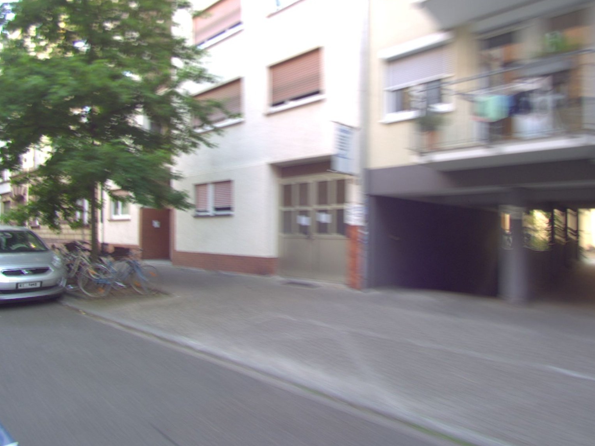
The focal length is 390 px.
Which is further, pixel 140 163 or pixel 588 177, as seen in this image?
pixel 140 163

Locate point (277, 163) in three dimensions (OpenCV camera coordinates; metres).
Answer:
(-0.55, -1.62, 10.96)

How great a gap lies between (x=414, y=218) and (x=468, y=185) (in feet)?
10.2

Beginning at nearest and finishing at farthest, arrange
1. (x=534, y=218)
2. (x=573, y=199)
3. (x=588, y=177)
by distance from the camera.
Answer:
(x=588, y=177) → (x=573, y=199) → (x=534, y=218)

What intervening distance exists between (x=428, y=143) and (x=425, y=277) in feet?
17.1

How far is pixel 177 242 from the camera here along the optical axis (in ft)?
45.1

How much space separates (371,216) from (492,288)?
10301 mm

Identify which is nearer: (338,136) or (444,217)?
(338,136)

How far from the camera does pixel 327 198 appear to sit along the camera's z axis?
9.89 m

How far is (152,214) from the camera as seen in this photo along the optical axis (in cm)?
1588

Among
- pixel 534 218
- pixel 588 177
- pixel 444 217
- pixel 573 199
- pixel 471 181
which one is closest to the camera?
pixel 588 177

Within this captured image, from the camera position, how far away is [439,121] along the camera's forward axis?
6.72m

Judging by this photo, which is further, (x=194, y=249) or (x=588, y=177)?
(x=194, y=249)

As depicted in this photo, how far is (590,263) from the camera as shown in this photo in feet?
50.9

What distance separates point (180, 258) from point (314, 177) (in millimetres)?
6225

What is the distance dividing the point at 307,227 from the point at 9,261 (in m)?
7.60

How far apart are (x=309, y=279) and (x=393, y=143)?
4.04 m

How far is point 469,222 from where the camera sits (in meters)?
14.1

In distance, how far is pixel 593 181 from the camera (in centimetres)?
674

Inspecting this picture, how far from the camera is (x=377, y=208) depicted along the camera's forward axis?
895cm

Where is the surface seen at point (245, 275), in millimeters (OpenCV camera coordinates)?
(-1502, 1478, 11312)

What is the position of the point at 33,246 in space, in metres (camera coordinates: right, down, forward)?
(-5.65, 0.49, 8.21)

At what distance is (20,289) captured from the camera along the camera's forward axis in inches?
284
